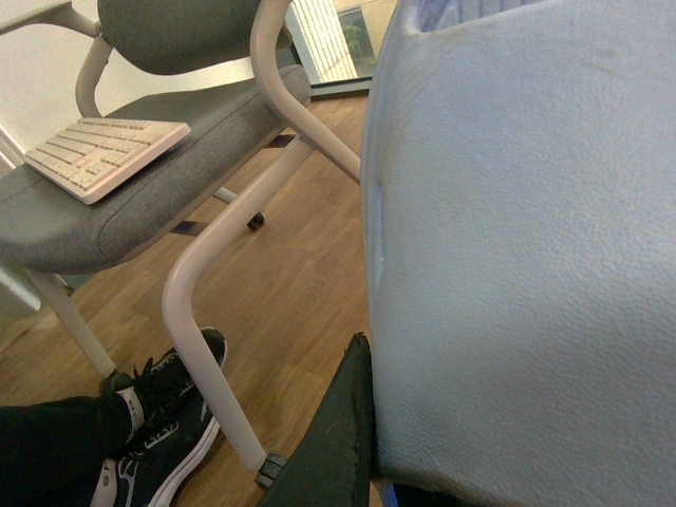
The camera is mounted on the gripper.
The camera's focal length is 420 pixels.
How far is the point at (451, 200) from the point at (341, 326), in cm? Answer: About 72.9 centimetres.
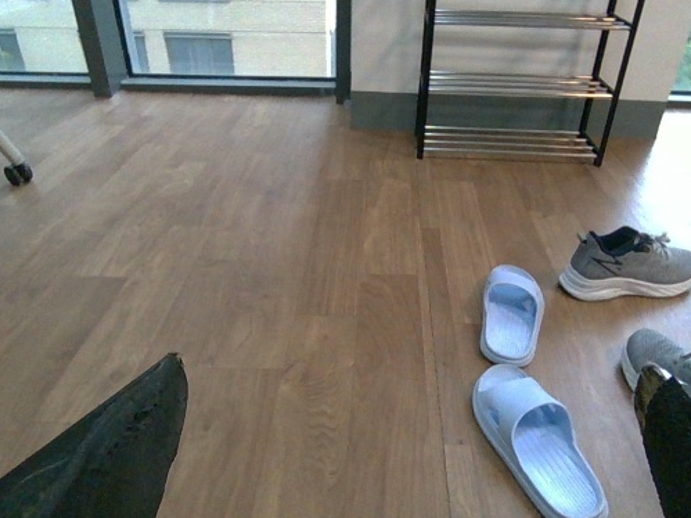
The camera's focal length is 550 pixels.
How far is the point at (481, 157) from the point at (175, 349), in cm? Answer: About 98.0 centimetres.
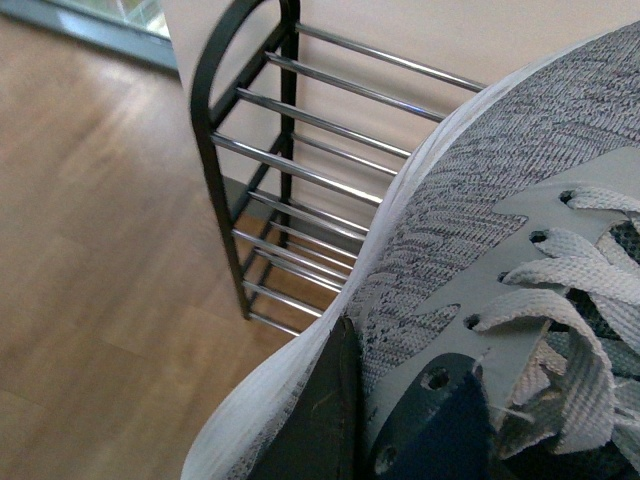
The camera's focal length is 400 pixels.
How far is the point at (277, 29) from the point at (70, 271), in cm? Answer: About 64.3 centimetres.
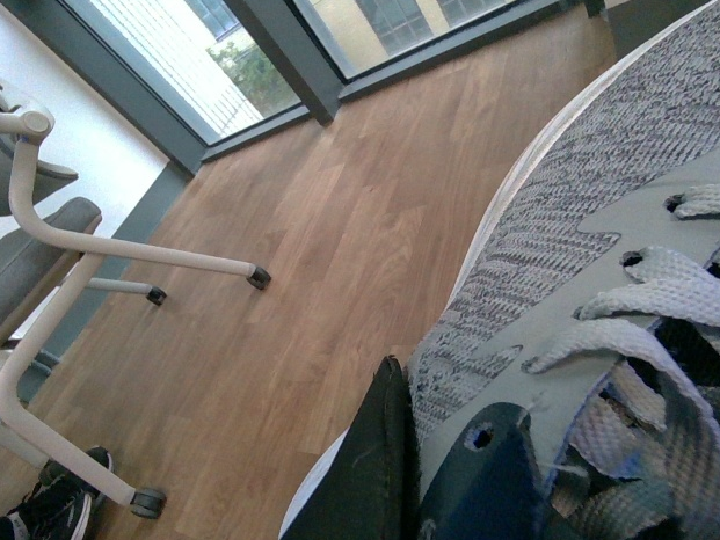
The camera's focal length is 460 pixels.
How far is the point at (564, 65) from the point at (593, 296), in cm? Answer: About 105.8 centimetres.
